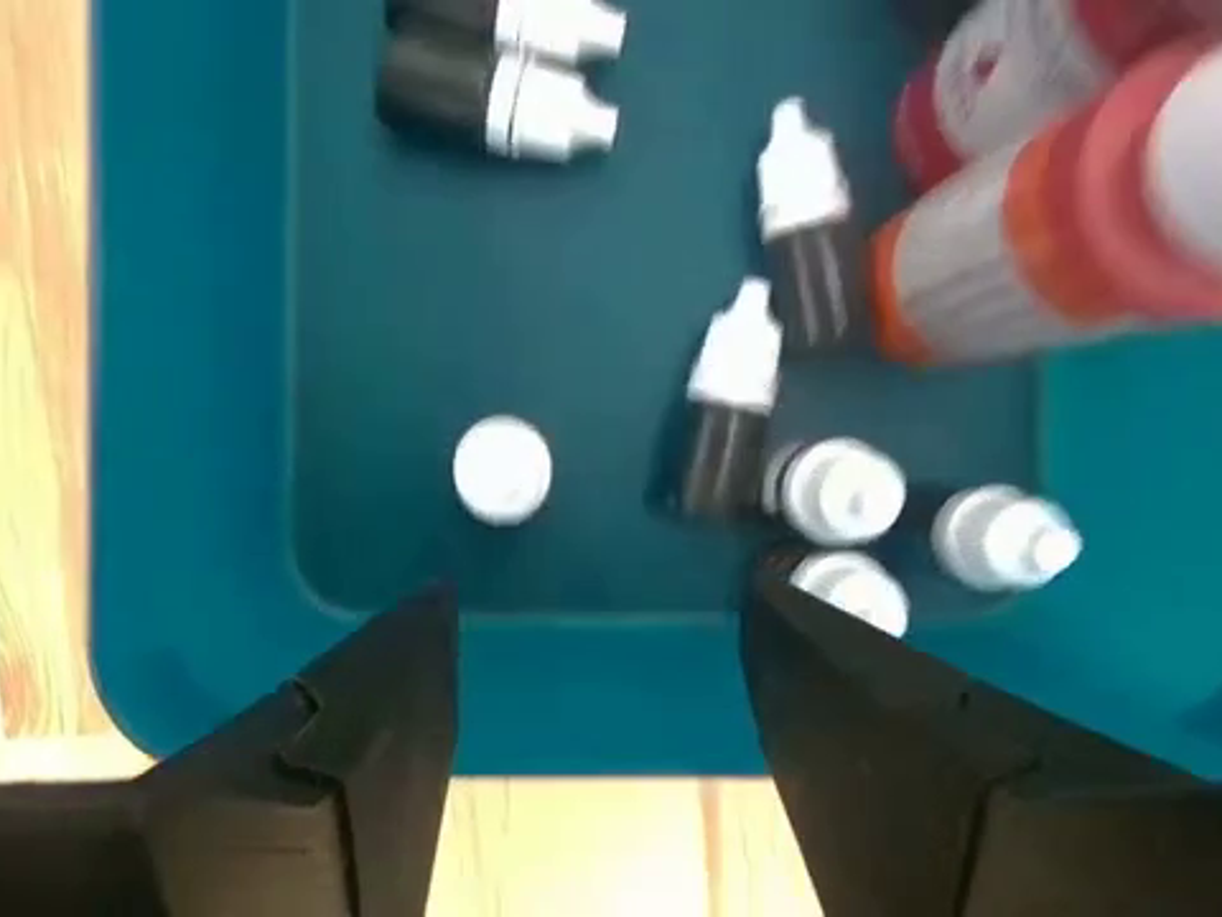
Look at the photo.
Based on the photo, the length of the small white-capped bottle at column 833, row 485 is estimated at 0.028 m.
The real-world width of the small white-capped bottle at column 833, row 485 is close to 0.019 m.
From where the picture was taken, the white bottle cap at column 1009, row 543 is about 0.140 m away.
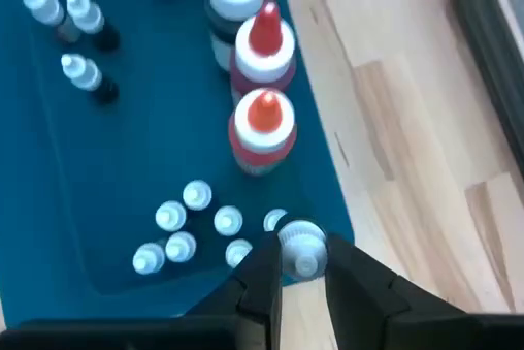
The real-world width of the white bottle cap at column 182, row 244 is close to 0.018 m.
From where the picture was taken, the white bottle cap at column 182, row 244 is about 0.207 m away.
